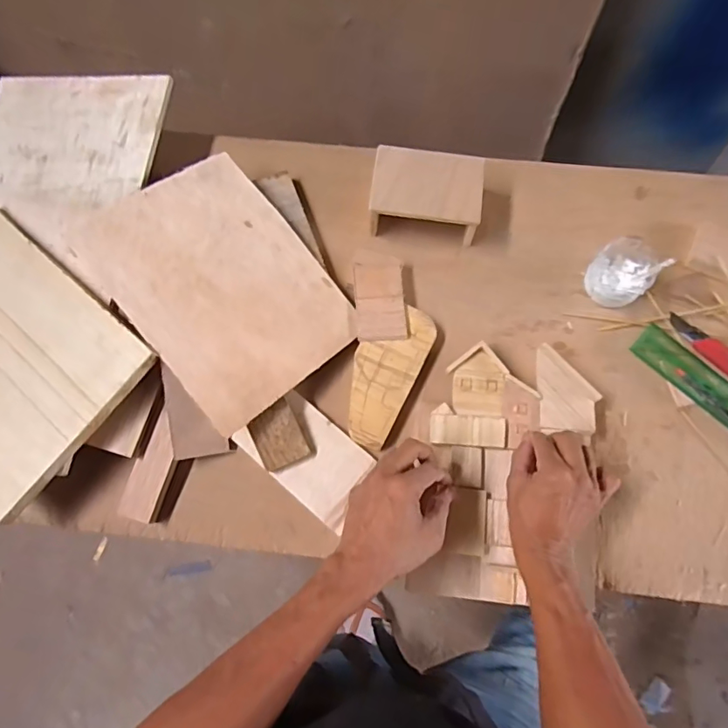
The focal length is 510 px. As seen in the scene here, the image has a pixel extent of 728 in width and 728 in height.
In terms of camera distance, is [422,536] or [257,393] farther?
[257,393]

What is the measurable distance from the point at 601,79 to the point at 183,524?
0.958m

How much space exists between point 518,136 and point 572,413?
55.9 cm

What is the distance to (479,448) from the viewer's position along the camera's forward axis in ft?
1.818

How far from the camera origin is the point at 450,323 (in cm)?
62.1

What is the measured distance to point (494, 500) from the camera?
0.543m

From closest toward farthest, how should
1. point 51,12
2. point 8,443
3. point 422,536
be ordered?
point 422,536
point 8,443
point 51,12

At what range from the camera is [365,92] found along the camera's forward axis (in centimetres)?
84.5

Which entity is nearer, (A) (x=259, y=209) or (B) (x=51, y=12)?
(A) (x=259, y=209)

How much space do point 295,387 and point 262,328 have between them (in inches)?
3.02

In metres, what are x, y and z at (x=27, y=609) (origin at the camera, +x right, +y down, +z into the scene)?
(-0.815, 0.595, 1.229)

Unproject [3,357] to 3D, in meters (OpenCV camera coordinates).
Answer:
(-0.397, -0.007, 0.559)

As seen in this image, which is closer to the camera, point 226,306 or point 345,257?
point 226,306

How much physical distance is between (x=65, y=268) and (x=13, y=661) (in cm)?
113.2

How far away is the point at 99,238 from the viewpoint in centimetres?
55.9

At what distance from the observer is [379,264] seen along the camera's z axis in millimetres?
628

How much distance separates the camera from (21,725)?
1.164 m

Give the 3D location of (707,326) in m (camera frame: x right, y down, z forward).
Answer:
(0.411, -0.044, 0.607)

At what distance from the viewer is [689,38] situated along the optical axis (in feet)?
2.683

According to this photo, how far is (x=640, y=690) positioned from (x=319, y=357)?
120.4 cm

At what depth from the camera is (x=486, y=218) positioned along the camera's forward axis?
647 mm

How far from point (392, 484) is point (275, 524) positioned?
186mm

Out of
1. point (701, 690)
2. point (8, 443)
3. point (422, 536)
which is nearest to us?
point (422, 536)
